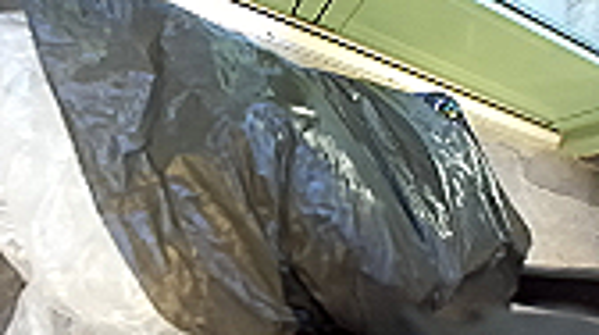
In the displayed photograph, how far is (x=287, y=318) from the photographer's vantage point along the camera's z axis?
12.4 centimetres

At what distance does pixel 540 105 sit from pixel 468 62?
0.34 meters

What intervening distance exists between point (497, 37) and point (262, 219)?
3.129 ft

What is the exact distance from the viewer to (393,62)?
971 millimetres

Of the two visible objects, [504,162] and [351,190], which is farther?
[504,162]

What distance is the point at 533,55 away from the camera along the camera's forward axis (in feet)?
2.86

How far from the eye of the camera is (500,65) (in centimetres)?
91.9

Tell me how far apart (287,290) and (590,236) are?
4.732 ft

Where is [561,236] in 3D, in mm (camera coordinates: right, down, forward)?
(878, 233, 1082)

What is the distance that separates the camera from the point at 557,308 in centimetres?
18.4

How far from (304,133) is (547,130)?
51.52 inches

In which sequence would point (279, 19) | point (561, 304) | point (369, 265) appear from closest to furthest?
point (369, 265)
point (561, 304)
point (279, 19)

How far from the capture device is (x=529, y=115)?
1.10m

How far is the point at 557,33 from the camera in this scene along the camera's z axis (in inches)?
32.75

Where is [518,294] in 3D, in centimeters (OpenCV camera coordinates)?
(14.1, 8.1, 20.7)

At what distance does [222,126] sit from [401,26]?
2.772ft

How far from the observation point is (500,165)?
3.389 feet

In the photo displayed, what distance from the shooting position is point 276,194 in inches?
4.97

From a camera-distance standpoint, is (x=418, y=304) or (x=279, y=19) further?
(x=279, y=19)

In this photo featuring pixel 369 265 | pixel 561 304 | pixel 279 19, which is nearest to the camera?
pixel 369 265

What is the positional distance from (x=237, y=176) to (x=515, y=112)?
4.020 feet

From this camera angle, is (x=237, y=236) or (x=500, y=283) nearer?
(x=237, y=236)

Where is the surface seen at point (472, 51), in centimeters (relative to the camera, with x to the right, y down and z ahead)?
(47.3, -31.8, 88.4)
